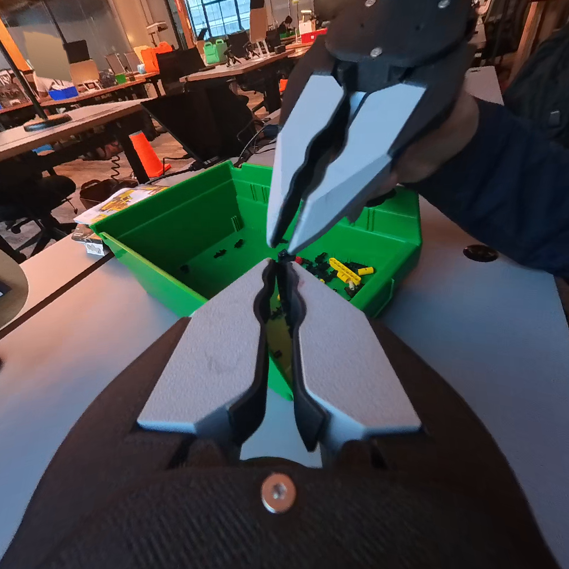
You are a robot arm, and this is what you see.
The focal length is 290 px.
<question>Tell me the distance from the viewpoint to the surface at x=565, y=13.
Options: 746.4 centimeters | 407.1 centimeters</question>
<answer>407.1 centimeters</answer>
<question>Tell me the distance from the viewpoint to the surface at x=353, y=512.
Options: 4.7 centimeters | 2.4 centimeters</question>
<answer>4.7 centimeters</answer>
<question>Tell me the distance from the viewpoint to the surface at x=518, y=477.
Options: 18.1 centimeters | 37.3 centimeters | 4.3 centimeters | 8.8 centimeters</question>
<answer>18.1 centimeters</answer>
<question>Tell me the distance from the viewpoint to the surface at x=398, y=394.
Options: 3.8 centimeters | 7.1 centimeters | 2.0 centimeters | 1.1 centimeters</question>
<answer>7.1 centimeters</answer>
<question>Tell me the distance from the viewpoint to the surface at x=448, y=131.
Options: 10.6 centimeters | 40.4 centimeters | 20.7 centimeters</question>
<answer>20.7 centimeters</answer>
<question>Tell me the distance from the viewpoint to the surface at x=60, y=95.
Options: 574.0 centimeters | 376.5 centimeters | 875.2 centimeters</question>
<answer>376.5 centimeters</answer>
